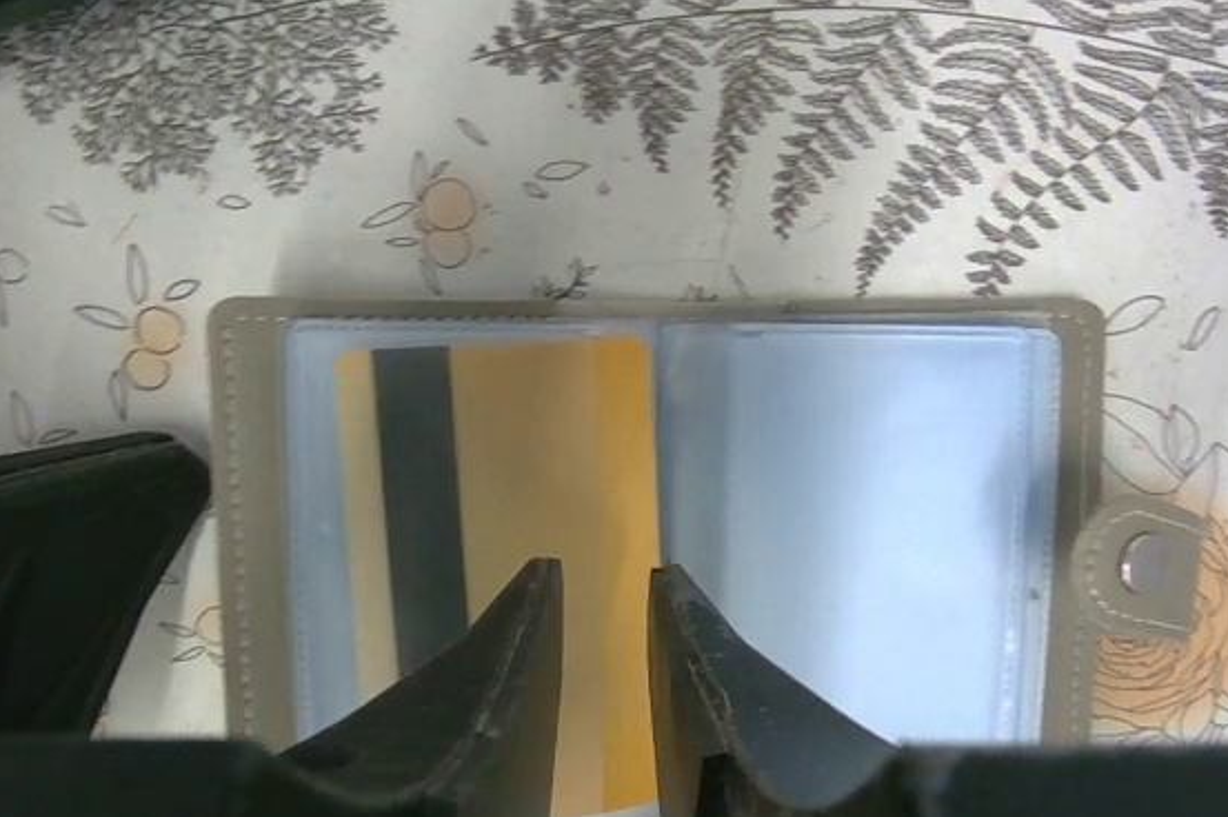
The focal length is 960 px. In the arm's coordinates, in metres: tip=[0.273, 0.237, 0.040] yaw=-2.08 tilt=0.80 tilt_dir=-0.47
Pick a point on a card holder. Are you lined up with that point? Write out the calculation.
Card holder: at (658, 525)
Where the gripper would land if it went straight down: (609, 566)
Offset right in the picture: about 0.008 m
Offset up in the picture: about 0.006 m
Picture right, in the arm's axes = (cos(yaw), sin(yaw)) = (cos(-2.08), sin(-2.08)) = (-0.487, -0.873)
Picture up, in the arm's axes = (-sin(yaw), cos(yaw)) = (0.873, -0.487)
Move = offset right * picture right + offset up * picture up = 0.008 * (-0.487, -0.873) + 0.006 * (0.873, -0.487) = (0.001, -0.010) m
Goal = tip + move = (0.273, 0.237) + (0.001, -0.010) = (0.274, 0.227) m
Length of the move = sqrt(0.001^2 + (-0.010)^2) = 0.010 m
Lined up (within 0.02 m)? 0.010 < 0.02, so yes
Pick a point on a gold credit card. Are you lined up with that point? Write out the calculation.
Gold credit card: at (547, 480)
Where the gripper would land if it went straight down: (609, 566)
Offset right in the picture: about -0.011 m
Offset up in the picture: about 0.015 m
Picture right, in the arm's axes = (cos(yaw), sin(yaw)) = (cos(-2.08), sin(-2.08)) = (-0.487, -0.873)
Picture up, in the arm's axes = (-sin(yaw), cos(yaw)) = (0.873, -0.487)
Move = offset right * picture right + offset up * picture up = -0.011 * (-0.487, -0.873) + 0.015 * (0.873, -0.487) = (0.018, 0.002) m
Goal = tip + move = (0.273, 0.237) + (0.018, 0.002) = (0.291, 0.239) m
Length of the move = sqrt(0.018^2 + 0.002^2) = 0.018 m
Lined up (within 0.02 m)? 0.018 < 0.02, so yes
